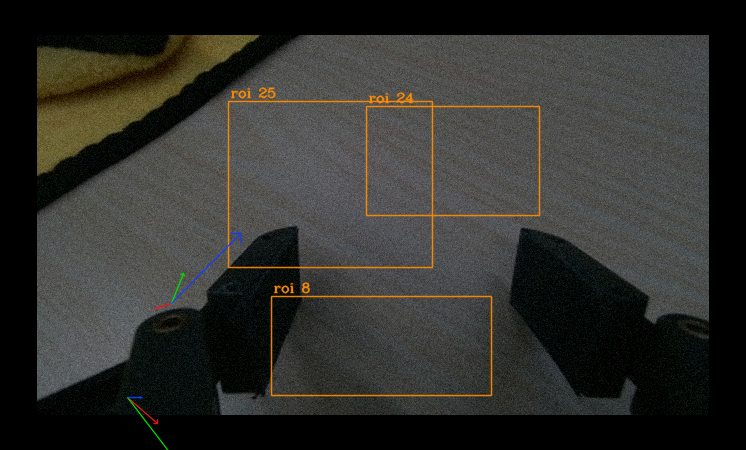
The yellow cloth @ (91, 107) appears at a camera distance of 0.144 m.
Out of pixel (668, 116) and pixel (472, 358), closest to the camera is pixel (472, 358).
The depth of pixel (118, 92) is 0.148 m.
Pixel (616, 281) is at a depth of 0.066 m.
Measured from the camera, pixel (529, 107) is 0.150 m away.
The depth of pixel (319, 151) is 0.137 m.
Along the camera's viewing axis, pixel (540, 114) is 0.147 m out.
